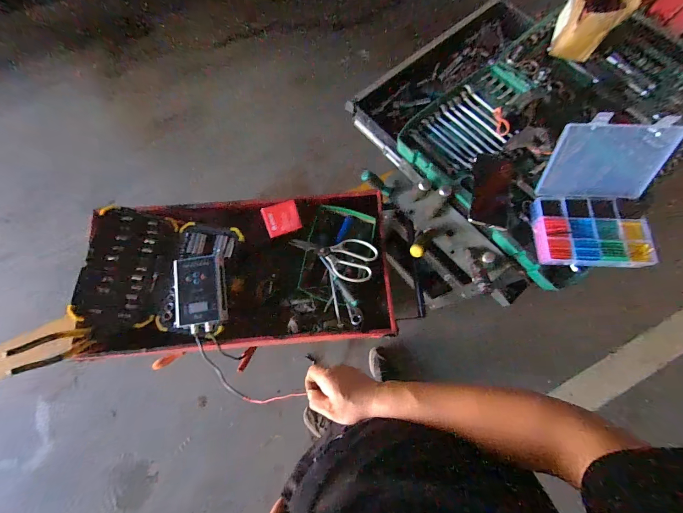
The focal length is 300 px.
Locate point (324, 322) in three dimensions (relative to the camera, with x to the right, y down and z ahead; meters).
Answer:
(-0.038, 0.152, 0.676)

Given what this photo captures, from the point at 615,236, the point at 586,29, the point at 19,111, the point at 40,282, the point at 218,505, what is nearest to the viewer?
the point at 615,236

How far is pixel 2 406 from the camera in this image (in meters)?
1.26

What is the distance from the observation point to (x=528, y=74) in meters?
0.68

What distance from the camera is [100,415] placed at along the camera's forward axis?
1.31 m

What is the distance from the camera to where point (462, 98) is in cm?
67.4

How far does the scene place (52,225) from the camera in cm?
160.9

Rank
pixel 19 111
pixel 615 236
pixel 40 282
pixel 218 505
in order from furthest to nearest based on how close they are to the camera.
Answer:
1. pixel 40 282
2. pixel 19 111
3. pixel 218 505
4. pixel 615 236

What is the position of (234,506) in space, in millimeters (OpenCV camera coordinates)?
(-430, 1006, 1190)

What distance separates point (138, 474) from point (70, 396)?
1.535 ft

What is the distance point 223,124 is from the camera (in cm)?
144.4

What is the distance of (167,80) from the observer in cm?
131.2

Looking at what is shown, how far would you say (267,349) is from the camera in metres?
1.33

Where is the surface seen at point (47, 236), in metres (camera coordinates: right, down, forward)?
(-1.595, -0.108, 1.603)

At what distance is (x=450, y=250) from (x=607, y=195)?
30.6 centimetres

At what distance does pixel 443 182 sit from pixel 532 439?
465 millimetres

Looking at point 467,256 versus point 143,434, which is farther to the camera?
point 143,434

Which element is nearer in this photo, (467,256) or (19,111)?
(467,256)

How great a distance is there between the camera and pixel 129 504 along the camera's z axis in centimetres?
121.1

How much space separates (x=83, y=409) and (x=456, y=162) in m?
1.78

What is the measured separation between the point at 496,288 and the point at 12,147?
7.542ft

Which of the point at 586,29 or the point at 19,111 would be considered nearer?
the point at 586,29

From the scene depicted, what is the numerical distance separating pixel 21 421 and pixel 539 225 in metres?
2.02
